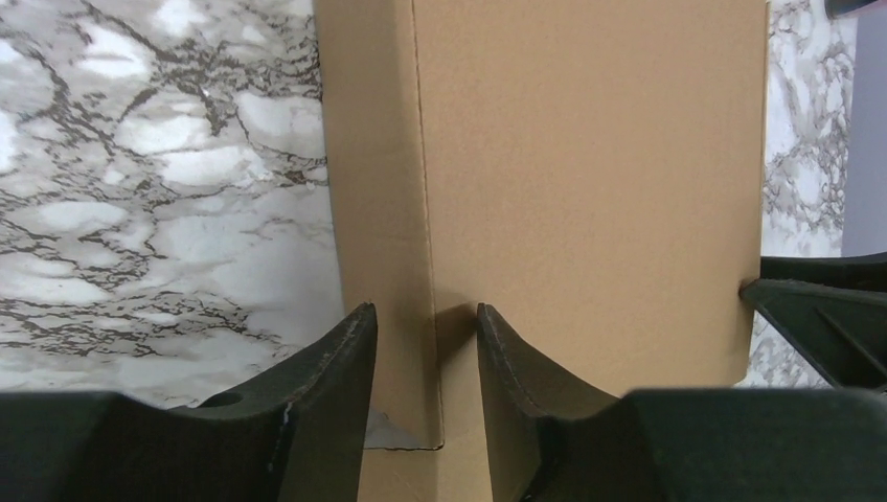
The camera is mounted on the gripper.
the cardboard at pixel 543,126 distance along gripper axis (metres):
0.059
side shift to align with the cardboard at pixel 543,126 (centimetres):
right by 4.2
